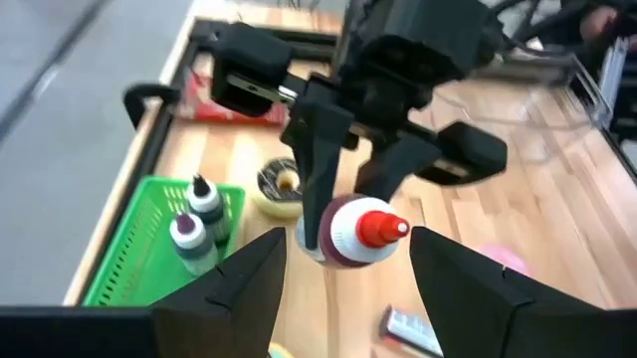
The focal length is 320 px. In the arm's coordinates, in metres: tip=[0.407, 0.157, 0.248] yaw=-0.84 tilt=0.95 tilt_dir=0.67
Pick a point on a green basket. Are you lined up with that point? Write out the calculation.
Green basket: pixel (142, 272)
Where the gripper would land, going straight down: (308, 346)
Error right in the picture ≈ -0.181 m
Error up in the picture ≈ 0.067 m
Picture right, in the arm's axes = (cos(yaw), sin(yaw)) = (cos(-0.84), sin(-0.84)) = (0.667, -0.745)
Picture up, in the arm's axes = (-sin(yaw), cos(yaw)) = (0.745, 0.667)
Move = error right · picture right + error up · picture up = -0.181 · (0.667, -0.745) + 0.067 · (0.745, 0.667) = (-0.071, 0.180) m
Target = tip + move = (0.407, 0.157) + (-0.071, 0.180) = (0.336, 0.337) m
Distance to move = √((-0.071)² + 0.180²) = 0.193 m
Lined up (within 0.02 m)? 0.193 ≥ 0.02, so no
